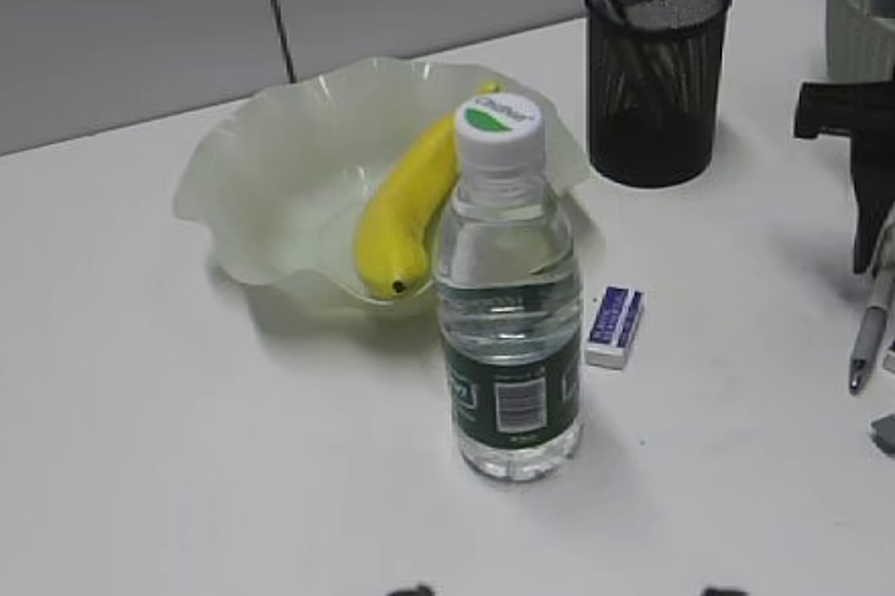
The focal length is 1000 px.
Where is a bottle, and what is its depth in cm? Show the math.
Pixel: (507, 267)
Edge pixels: (438, 286), (580, 286)
Apparent span = 580 - 438 = 142 px
Real span: about 5.4 cm
Depth = focal length * real span / apparent span = 1000 * 5.4 / 142 = 38.0 cm
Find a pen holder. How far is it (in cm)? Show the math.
Pixel: (655, 62)
Edge pixels: (588, 75), (719, 75)
Apparent span = 719 - 588 = 131 px
Real span: about 7.4 cm
Depth = focal length * real span / apparent span = 1000 * 7.4 / 131 = 56.5 cm
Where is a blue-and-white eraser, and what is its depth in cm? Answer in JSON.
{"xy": [619, 312], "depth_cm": 50.7}
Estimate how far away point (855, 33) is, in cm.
60.2
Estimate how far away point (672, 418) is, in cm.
46.9
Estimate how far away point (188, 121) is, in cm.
66.9
